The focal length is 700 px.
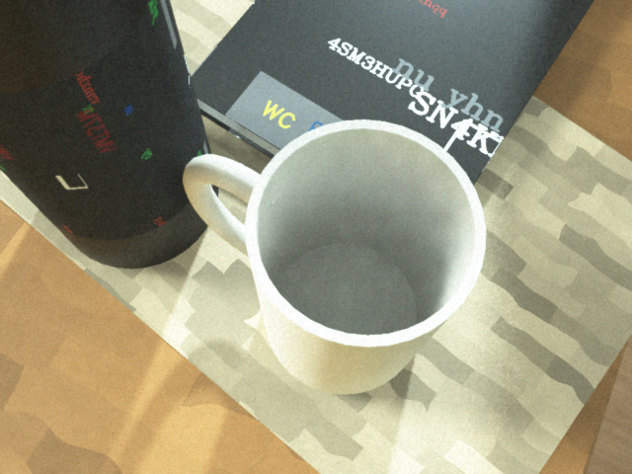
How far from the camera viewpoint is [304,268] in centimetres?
31.1

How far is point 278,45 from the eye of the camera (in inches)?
13.19

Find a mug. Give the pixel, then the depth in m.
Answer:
[350, 246], 0.315 m

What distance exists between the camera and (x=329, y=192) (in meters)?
0.256

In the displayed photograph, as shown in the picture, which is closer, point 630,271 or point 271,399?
point 271,399

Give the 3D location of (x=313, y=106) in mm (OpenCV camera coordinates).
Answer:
(-1, -61, 324)

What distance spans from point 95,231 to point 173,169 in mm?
43

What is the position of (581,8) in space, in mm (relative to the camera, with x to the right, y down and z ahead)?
(132, -113, 346)

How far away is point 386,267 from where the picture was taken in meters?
0.312

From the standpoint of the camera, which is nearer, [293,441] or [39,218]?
[293,441]

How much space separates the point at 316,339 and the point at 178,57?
3.88 inches

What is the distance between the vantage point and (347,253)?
0.314 m

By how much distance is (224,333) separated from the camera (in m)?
0.305

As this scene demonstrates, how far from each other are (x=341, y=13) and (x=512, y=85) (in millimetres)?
90

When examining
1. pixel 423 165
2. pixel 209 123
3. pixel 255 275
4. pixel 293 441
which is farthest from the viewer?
pixel 209 123

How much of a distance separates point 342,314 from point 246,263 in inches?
1.95

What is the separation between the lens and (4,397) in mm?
294

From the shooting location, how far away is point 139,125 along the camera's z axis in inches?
8.35
